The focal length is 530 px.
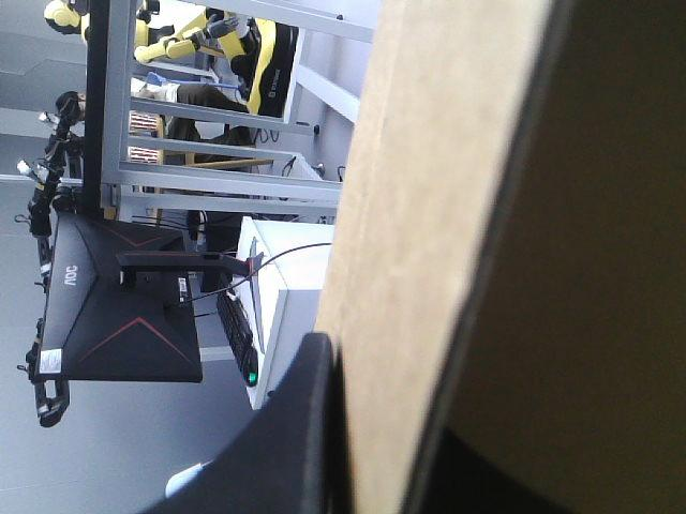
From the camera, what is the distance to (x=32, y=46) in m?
4.348

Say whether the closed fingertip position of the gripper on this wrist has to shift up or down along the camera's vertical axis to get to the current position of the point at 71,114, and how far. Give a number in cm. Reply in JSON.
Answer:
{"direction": "up", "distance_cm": 48.3}

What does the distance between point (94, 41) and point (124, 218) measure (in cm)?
65.7

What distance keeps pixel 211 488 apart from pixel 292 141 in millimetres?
2925

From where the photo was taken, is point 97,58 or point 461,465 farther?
point 97,58

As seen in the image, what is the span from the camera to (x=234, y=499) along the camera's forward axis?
6.0 centimetres

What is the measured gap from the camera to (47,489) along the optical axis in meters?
2.347

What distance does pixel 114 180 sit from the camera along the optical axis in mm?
1751

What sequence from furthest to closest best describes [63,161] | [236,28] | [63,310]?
[236,28] → [63,161] → [63,310]

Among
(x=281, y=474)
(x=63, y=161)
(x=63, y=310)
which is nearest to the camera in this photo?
(x=281, y=474)

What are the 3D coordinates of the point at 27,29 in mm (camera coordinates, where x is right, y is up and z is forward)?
(-2497, 1614, 4300)

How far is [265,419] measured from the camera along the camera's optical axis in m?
0.081

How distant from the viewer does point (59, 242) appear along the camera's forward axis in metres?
1.605

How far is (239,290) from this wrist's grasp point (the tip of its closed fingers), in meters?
1.689

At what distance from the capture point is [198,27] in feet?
10.596

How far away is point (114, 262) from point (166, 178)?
1.300ft

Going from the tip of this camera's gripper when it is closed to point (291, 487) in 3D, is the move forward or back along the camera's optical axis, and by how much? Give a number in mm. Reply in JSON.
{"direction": "back", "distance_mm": 57}

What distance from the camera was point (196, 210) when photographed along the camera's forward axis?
6.776ft

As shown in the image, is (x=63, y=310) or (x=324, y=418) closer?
(x=324, y=418)

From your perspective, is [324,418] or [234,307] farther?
[234,307]

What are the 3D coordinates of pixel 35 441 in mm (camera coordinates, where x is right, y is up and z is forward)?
(-1424, -1001, 2521)

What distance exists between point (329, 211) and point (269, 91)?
1.291 meters

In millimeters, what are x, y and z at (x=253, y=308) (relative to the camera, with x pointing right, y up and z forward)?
(-263, -246, 1642)

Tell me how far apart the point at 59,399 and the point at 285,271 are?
3.833ft

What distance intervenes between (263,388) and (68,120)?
1.305m

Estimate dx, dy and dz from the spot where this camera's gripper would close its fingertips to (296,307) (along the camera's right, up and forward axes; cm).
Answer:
(-12.0, -19.0, 137.4)

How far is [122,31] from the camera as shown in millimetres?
1498
